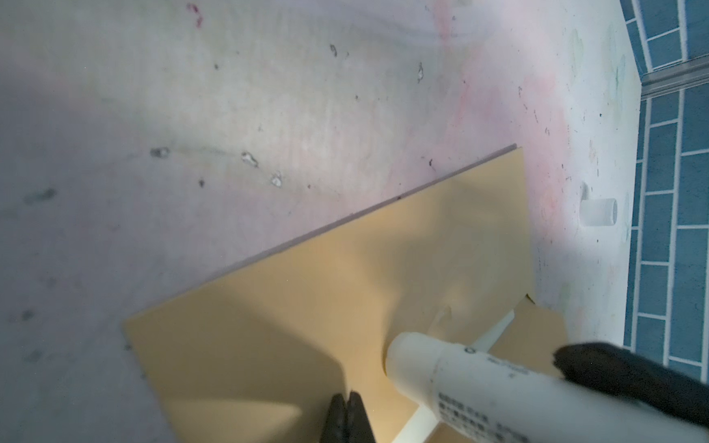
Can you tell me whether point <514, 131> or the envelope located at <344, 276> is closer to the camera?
the envelope located at <344, 276>
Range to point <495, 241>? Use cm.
16.8 centimeters
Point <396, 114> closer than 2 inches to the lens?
no
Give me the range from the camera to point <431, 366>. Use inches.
3.6 inches
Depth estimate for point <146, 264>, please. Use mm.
62 millimeters
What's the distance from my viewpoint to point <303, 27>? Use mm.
91 millimeters
